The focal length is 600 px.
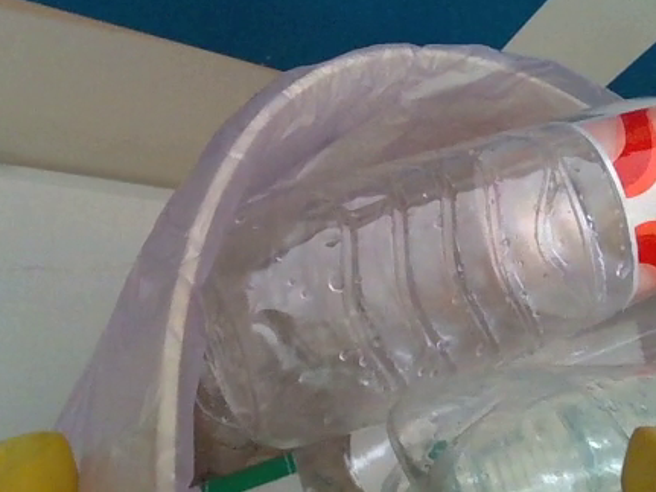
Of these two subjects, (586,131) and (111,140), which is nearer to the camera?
(586,131)

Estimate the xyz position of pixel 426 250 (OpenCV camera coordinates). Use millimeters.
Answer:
(25, 1, 152)

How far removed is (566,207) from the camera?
15.8 cm

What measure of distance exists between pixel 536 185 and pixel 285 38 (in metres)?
0.287

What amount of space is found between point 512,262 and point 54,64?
0.343 m

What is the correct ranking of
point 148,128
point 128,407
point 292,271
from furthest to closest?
point 148,128
point 292,271
point 128,407

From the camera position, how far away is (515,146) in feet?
0.545

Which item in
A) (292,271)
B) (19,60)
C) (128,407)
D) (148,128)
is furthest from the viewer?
(148,128)

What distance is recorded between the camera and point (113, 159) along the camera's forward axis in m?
0.465

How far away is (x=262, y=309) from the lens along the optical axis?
145 mm

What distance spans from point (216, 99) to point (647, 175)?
33.6 centimetres

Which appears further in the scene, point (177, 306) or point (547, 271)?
point (547, 271)

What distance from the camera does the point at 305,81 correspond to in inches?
5.84

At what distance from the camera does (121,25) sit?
37.0 centimetres

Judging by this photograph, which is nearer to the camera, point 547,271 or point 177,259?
point 177,259

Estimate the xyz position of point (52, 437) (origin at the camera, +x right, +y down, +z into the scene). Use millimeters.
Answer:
(-41, 29, 90)

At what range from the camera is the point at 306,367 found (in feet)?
0.484

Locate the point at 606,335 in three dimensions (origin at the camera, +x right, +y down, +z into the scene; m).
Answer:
(0.090, 0.029, 0.190)

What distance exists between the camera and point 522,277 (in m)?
0.154

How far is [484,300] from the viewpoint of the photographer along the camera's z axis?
153mm

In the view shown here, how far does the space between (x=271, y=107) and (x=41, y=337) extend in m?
0.302

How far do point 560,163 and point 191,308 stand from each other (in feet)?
0.362

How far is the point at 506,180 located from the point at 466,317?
3.8 centimetres
